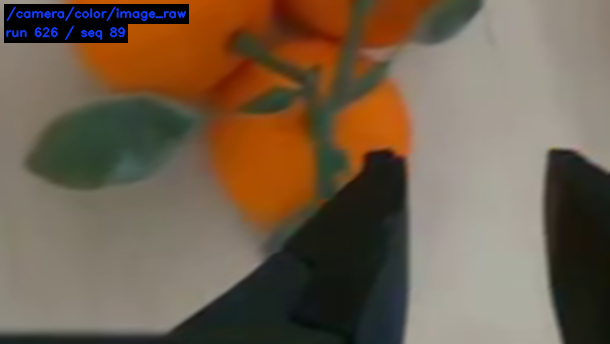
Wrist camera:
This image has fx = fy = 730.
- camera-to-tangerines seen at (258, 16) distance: 5.8 inches.
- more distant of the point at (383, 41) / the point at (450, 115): The point at (450, 115).
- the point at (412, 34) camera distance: 6.2 inches.
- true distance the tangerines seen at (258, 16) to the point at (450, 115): 2.7 inches.
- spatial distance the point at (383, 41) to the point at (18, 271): 3.7 inches.
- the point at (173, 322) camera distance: 7.1 inches.
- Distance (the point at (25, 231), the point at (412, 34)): 3.8 inches.
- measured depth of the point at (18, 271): 6.7 inches.
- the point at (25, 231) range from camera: 6.7 inches.
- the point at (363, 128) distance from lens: 6.0 inches.
